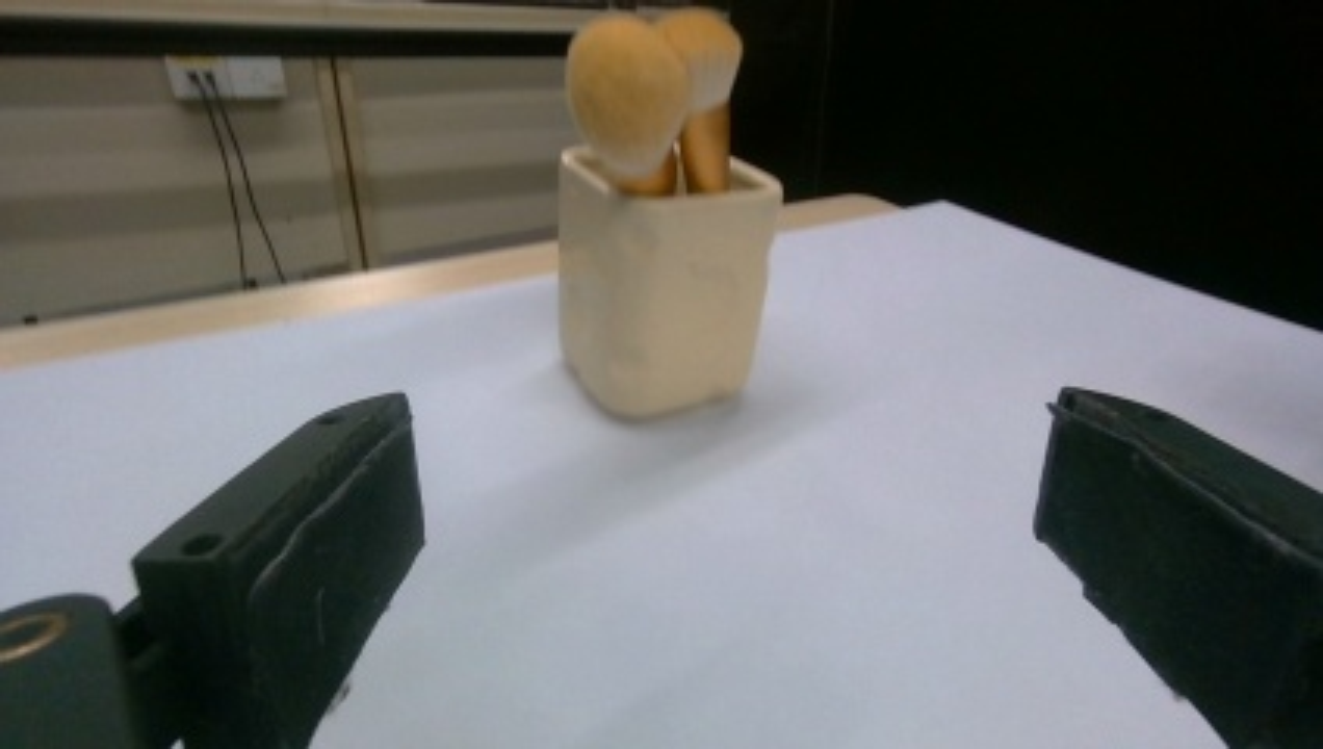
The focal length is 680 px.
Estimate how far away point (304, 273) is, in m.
1.39
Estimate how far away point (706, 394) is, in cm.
32.8
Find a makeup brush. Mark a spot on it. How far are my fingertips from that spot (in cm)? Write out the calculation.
Where the fingertips would meet: pixel (720, 419), depth ~ 11.4 cm
Makeup brush: pixel (625, 73), depth ~ 21.4 cm
Forward = object depth - fingertip depth = 21.4 - 11.4 = 10.0 cm
Right of the fingertips ~ -2.1 cm
Down from the fingertips ~ -10.3 cm
Straight-line distance = sqrt(forward**2 + right**2 + down**2) = sqrt(10.0**2 + (-2.1)**2 + (-10.3)**2) = 14.5 cm
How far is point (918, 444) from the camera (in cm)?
32.6
